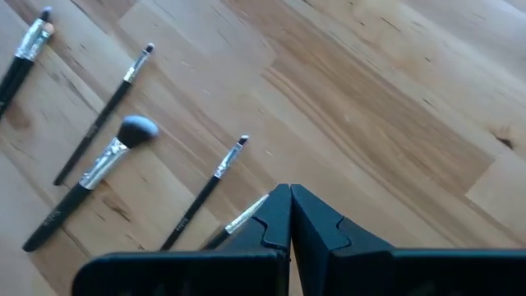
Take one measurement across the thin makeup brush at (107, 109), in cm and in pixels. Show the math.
Real size ≈ 14.2 cm
Edge pixels: (57, 185), (152, 44)
Size in the image = sqrt((152 - 57)^2 + (185 - 44)^2) = 170 px
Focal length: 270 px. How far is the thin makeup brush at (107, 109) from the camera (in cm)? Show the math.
Depth = focal length * real size / size in the image = 270 * 14.2 / 170 = 22.6 cm
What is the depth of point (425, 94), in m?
0.195
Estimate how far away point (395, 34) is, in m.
0.204
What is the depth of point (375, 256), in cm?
4.1
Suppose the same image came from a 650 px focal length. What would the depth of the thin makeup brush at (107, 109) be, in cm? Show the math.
Depth = focal length * real size / size in the image = 650 * 14.2 / 170 = 54.3 cm
